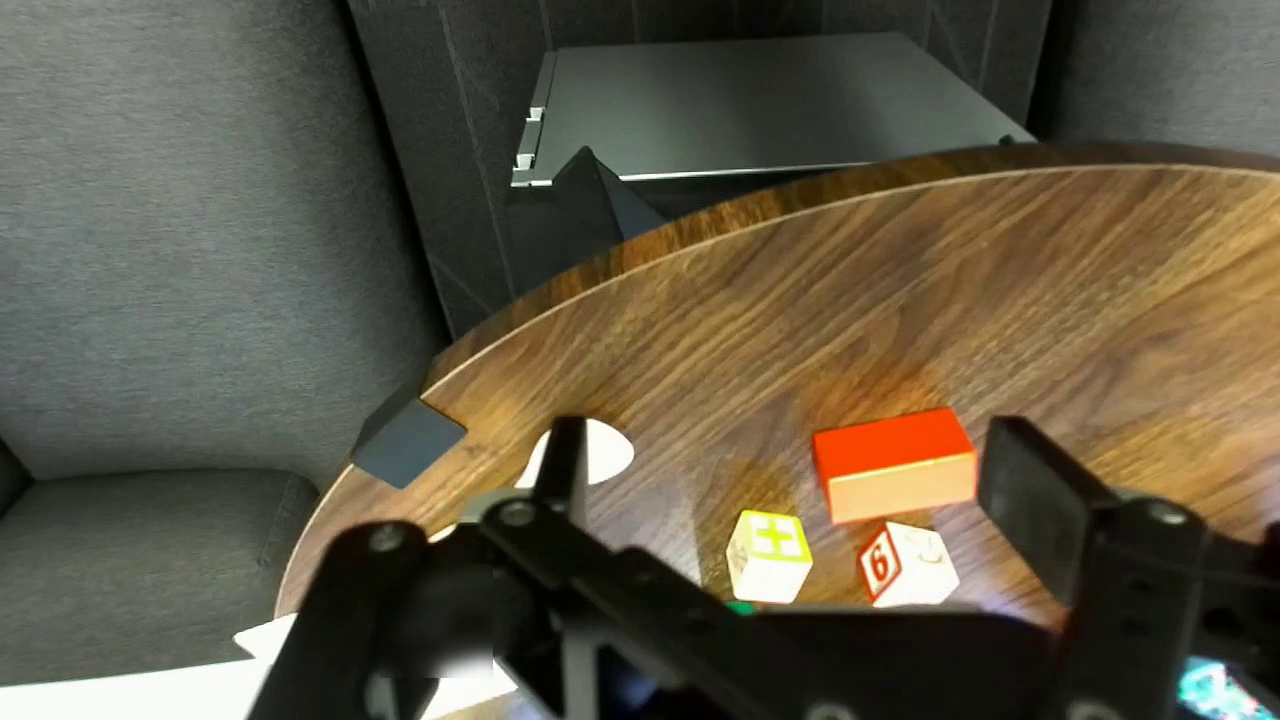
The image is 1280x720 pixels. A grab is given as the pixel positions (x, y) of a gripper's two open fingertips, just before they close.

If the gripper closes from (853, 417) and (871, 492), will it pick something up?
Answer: Yes

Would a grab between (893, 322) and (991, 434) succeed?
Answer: No

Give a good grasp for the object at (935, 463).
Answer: [[794, 490], [979, 398]]

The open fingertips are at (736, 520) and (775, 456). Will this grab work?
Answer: No

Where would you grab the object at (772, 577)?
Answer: [[704, 553], [824, 532]]

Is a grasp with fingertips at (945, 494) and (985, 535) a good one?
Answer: No

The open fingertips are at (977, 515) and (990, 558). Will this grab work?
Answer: No

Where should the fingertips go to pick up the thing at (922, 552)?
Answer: [[814, 564], [985, 517]]

